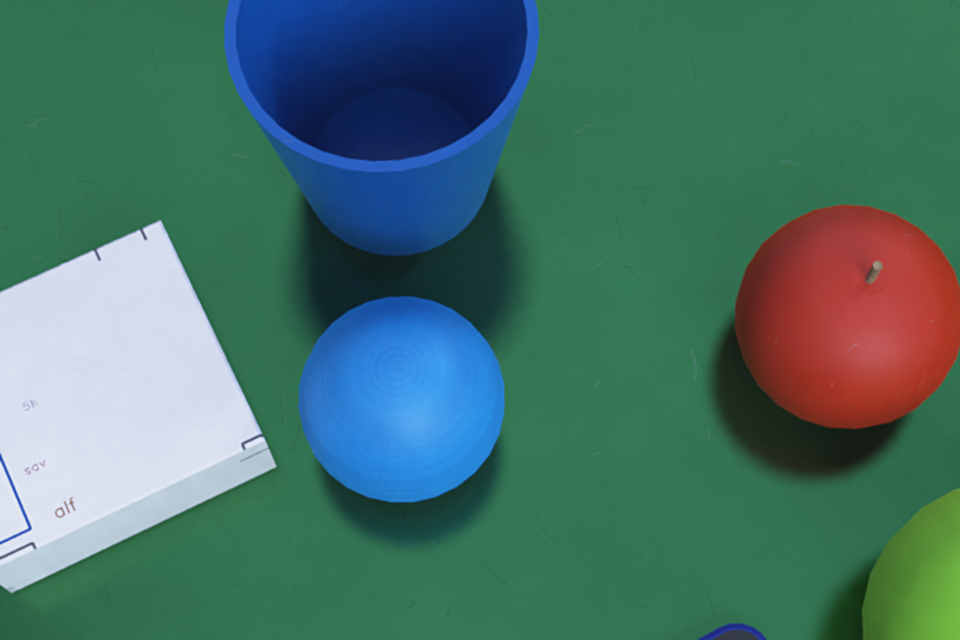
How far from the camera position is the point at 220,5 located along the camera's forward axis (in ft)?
1.81

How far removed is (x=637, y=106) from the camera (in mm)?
539

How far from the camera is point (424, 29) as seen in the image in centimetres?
50.8

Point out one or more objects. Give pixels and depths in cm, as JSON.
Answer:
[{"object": "cup", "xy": [385, 106], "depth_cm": 53.5}]

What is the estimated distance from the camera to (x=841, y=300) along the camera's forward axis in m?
0.46

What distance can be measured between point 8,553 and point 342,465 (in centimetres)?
9.2

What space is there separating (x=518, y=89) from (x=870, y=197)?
140mm

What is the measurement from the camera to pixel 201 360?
480 millimetres

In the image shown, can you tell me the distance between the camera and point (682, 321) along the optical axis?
1.689 feet

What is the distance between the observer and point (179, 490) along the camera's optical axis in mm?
476

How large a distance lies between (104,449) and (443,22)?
15.5 centimetres

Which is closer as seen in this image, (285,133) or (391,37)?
(285,133)

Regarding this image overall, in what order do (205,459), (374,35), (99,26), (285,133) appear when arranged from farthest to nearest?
(99,26) → (374,35) → (205,459) → (285,133)

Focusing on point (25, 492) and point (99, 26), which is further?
point (99, 26)

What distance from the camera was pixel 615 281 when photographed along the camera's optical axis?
519 mm

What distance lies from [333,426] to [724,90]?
17.5 centimetres

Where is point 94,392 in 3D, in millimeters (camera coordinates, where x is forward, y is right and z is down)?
(477, -106, 20)

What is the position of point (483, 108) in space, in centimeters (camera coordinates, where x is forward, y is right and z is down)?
(51.5, 0.1, -6.3)
